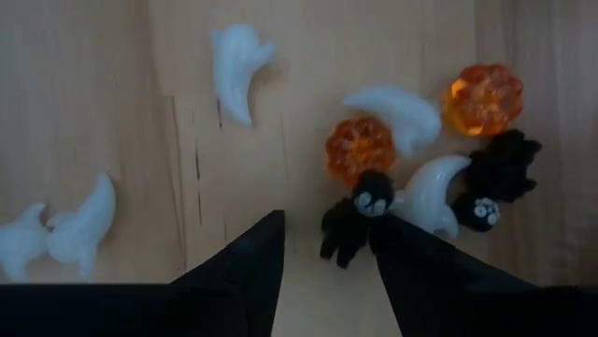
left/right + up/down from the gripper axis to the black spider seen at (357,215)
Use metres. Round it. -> Move 0.01 metres right and 0.01 metres up to align with the black spider seen at (357,215).
